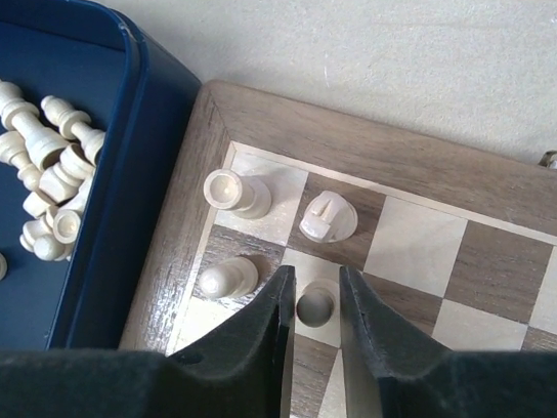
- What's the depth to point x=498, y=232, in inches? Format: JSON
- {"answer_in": 6.0}
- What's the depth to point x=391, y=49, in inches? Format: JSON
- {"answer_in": 7.5}
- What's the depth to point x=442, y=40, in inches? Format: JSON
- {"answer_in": 7.3}
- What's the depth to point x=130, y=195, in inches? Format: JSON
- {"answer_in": 6.6}
